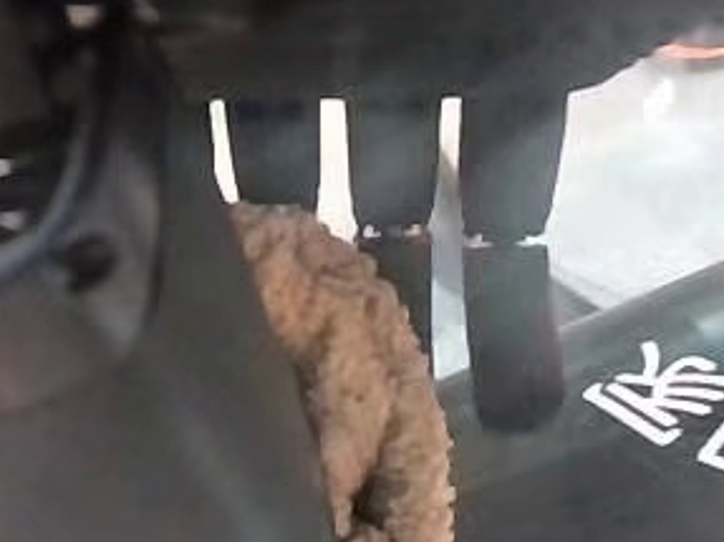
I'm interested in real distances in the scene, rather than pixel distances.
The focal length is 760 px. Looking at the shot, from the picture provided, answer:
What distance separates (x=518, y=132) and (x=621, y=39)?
0.125 ft

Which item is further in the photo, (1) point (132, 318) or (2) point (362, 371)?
(2) point (362, 371)

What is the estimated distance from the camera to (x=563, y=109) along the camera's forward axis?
103 mm

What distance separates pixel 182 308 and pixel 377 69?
0.089 ft

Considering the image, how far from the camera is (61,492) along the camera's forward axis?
2.37 inches

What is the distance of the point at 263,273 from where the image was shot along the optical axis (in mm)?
85

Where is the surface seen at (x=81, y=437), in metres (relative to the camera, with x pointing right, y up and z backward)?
(-0.022, -0.013, -0.058)

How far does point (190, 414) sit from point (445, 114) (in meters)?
0.064

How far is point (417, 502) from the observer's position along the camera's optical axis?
9.5 cm

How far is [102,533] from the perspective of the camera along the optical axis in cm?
6.3

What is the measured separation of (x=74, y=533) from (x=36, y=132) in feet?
0.111

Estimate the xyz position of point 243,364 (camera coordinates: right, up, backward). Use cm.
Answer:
(-1.1, -0.8, -6.6)

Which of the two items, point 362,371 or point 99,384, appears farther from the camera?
point 362,371

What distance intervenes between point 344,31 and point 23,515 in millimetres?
48

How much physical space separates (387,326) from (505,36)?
4.1 centimetres

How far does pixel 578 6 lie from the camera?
2.34 inches

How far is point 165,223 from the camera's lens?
0.056 meters

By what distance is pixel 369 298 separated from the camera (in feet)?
0.302

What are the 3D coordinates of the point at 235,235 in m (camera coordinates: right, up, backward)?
(-0.012, 0.003, -0.069)

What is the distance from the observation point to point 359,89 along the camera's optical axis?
7.1 cm
